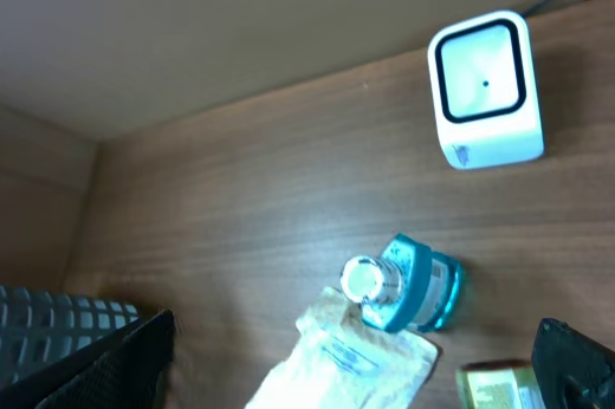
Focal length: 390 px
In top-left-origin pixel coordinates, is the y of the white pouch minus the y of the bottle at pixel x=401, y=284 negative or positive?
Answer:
positive
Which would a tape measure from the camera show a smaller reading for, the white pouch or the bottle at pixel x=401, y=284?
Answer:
the bottle
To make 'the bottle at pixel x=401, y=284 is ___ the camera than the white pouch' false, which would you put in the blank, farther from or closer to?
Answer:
farther from
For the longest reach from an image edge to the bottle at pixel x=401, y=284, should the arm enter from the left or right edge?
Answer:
left
